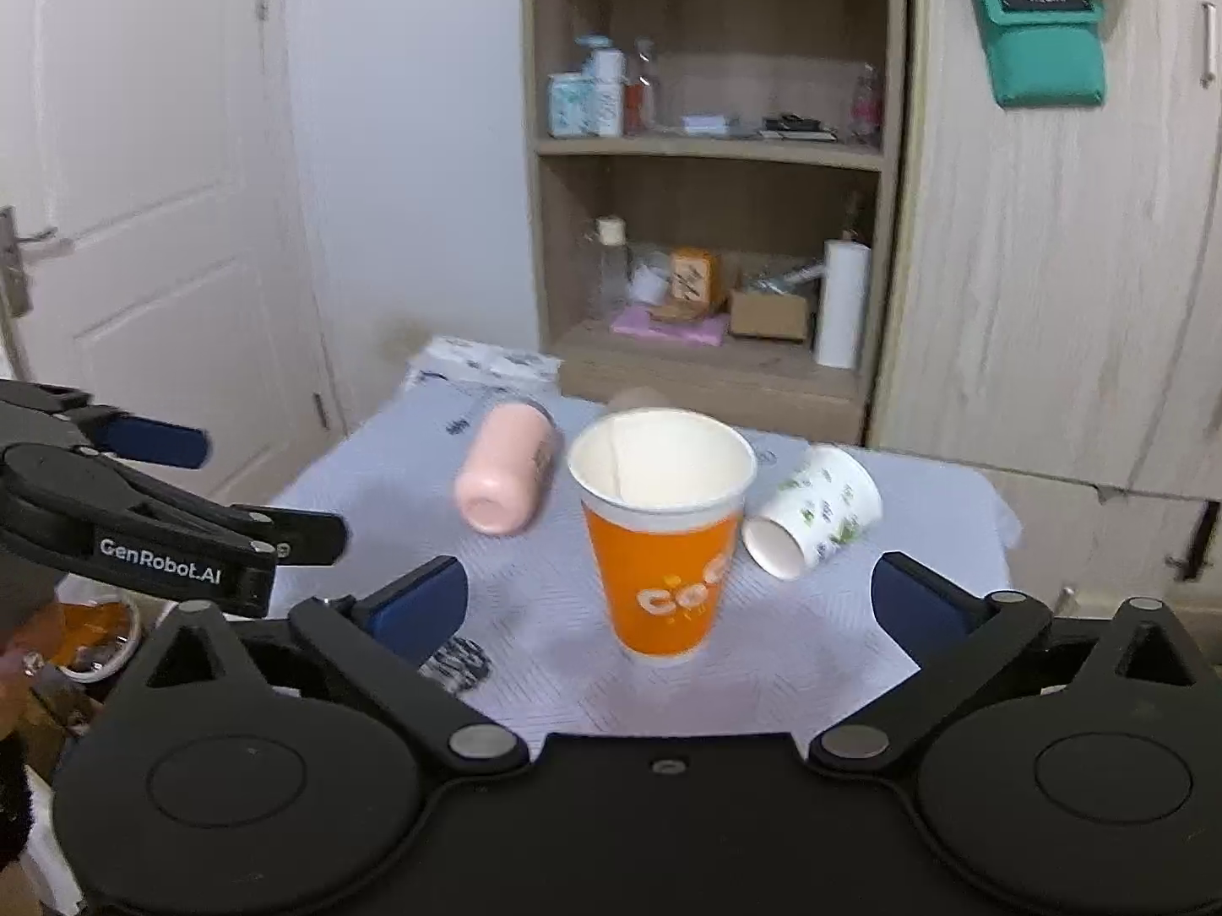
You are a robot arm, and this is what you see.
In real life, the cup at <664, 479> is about 5.2 in long.
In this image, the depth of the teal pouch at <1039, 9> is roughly 17.6 in.
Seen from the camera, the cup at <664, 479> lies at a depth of 13.5 in.
